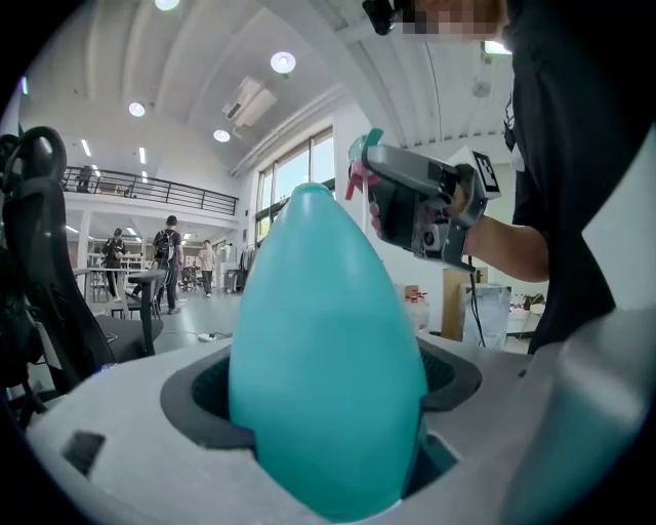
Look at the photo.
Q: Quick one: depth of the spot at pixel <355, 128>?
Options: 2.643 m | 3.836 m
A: 2.643 m
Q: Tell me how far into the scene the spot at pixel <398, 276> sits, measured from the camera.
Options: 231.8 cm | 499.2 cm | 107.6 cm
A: 231.8 cm
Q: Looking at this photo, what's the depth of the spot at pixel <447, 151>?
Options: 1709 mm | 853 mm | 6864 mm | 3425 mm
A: 1709 mm
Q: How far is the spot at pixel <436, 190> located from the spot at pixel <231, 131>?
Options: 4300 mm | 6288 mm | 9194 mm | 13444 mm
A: 6288 mm
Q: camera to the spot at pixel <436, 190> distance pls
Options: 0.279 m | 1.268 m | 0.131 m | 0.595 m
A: 0.131 m
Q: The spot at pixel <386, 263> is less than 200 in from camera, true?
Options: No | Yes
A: Yes
